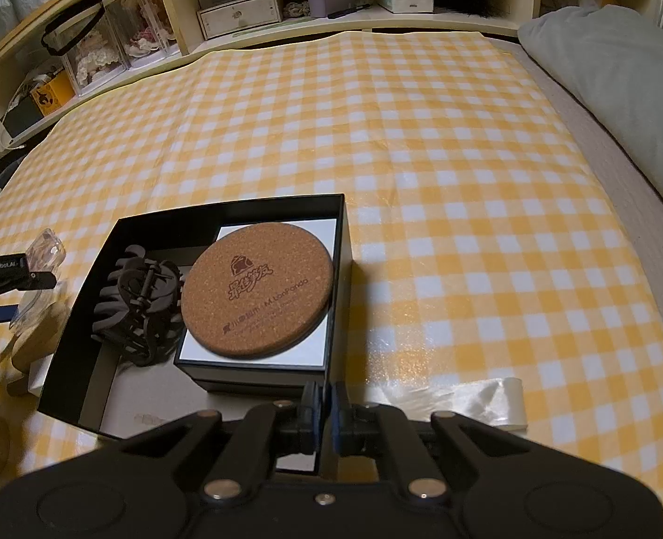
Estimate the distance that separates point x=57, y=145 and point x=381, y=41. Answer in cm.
63.1
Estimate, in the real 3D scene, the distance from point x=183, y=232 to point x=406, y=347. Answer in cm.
19.1
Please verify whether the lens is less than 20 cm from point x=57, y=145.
no
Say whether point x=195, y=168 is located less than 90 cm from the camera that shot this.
yes
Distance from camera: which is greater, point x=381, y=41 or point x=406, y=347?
point x=381, y=41
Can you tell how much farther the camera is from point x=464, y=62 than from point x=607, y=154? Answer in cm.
12.1
